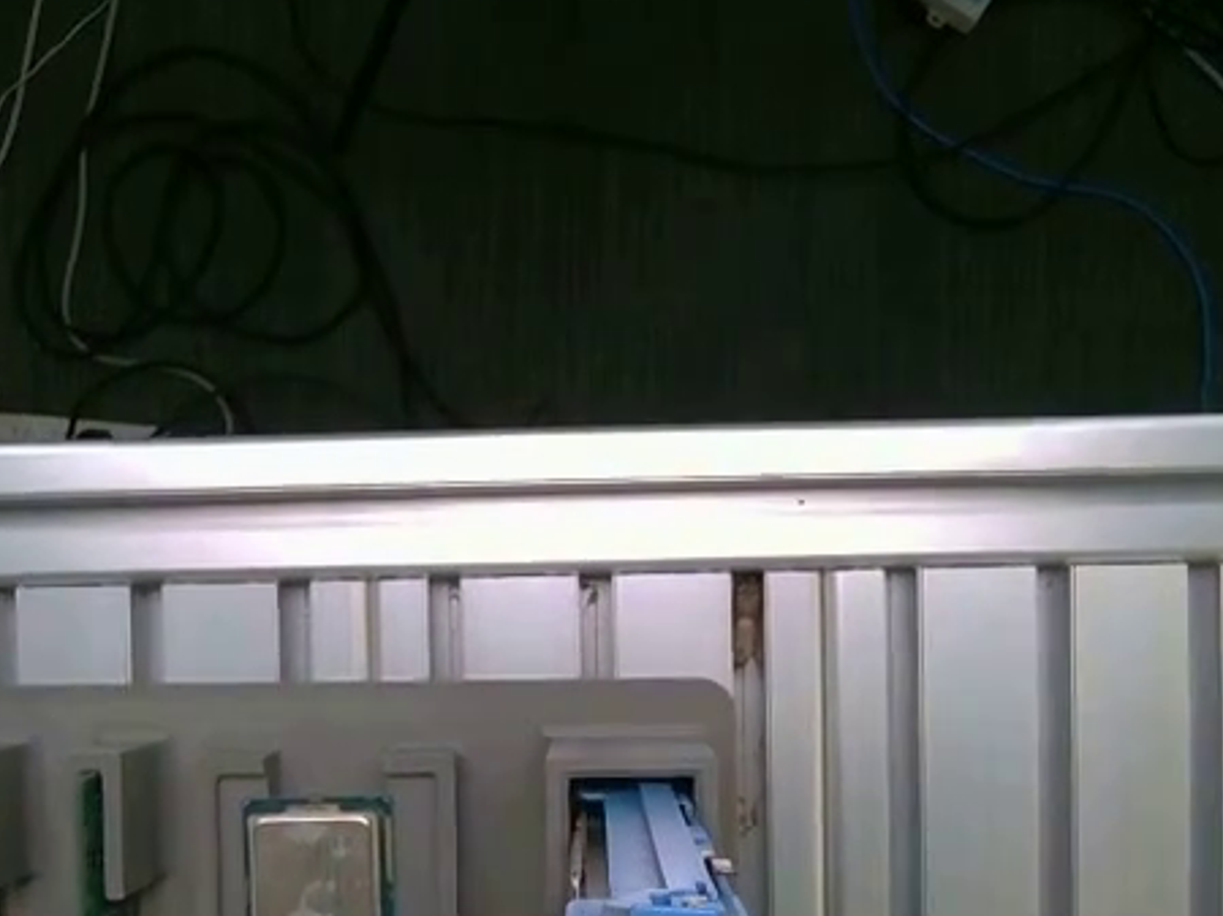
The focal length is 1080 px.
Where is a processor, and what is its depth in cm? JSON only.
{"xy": [316, 868], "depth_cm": 26.5}
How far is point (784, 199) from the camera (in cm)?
110.2
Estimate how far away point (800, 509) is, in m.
0.283
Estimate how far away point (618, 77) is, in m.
1.101
